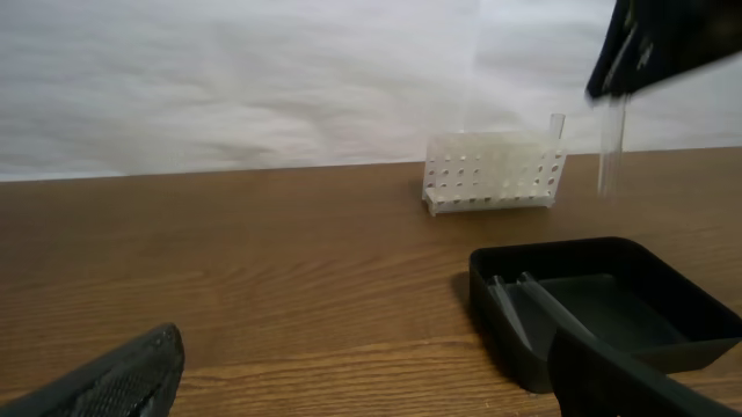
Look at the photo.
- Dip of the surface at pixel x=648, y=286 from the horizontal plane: 76 deg
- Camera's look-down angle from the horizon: 29 deg
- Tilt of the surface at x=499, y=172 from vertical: 2 deg
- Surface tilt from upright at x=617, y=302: 88 deg
